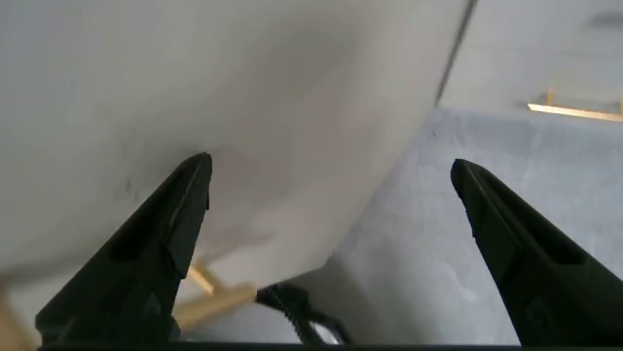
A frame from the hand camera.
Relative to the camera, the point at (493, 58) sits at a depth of 468 mm.
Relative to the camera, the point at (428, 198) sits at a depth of 729 mm.
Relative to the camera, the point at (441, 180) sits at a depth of 732 mm.
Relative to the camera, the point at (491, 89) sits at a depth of 548 mm.
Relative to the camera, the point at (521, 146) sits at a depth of 709 mm.
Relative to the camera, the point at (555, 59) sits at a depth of 438 mm.
